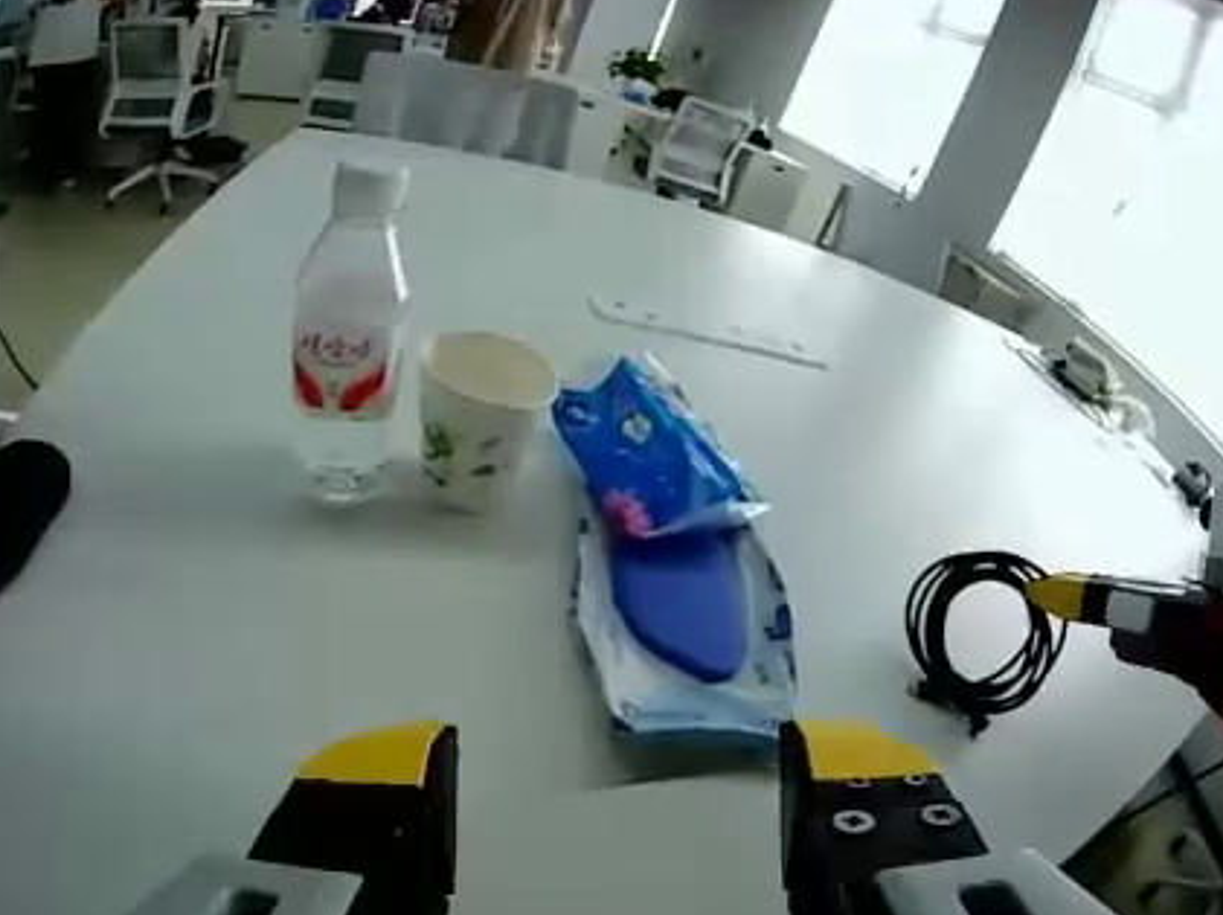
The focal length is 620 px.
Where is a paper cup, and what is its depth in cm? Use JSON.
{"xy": [477, 413], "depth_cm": 28.4}
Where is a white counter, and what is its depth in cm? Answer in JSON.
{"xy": [167, 640], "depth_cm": 20.5}
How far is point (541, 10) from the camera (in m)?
2.144
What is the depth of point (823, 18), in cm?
364.5
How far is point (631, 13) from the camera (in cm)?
447.9
